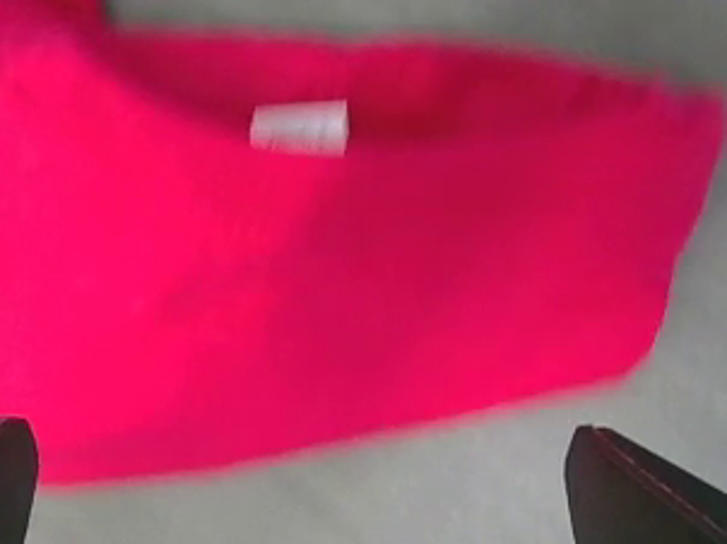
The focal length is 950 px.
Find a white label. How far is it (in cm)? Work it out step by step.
Pixel: (302, 126)
Opposite edges: (251, 128), (347, 128)
Span in pixels = 347 - 251 = 96 px
Actual span ≈ 2.4 cm
Depth = focal length * actual span / span in pixels = 950 * 2.4 / 96 = 23.8 cm
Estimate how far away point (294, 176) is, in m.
0.231
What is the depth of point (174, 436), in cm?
27.7
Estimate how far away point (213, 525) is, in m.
0.302
